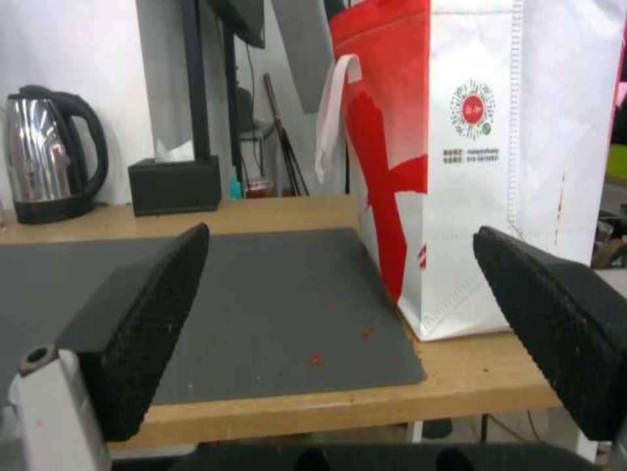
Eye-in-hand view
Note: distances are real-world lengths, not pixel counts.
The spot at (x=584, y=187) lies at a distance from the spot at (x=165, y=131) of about 96.6 cm.
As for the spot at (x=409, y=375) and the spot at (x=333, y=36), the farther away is the spot at (x=333, y=36).
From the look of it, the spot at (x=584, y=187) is 32.4 cm from the camera.
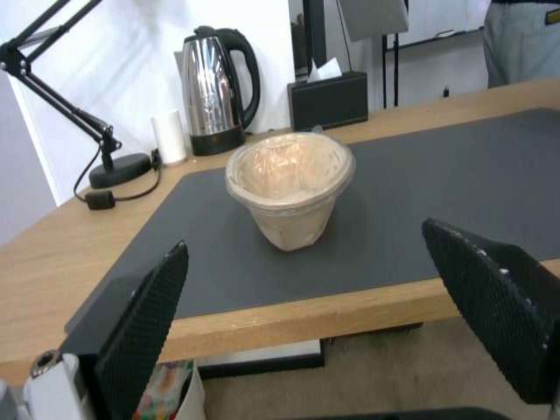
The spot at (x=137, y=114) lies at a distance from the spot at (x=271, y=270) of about 76.3 cm.
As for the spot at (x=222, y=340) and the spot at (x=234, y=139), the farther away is the spot at (x=234, y=139).
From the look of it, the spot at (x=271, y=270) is 28.8 cm from the camera.
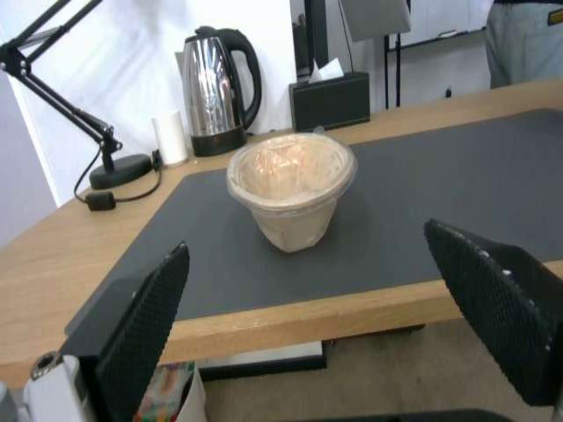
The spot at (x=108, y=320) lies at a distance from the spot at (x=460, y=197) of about 38.8 cm.
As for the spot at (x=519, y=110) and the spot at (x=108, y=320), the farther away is the spot at (x=519, y=110).
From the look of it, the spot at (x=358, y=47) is 254.4 cm from the camera.
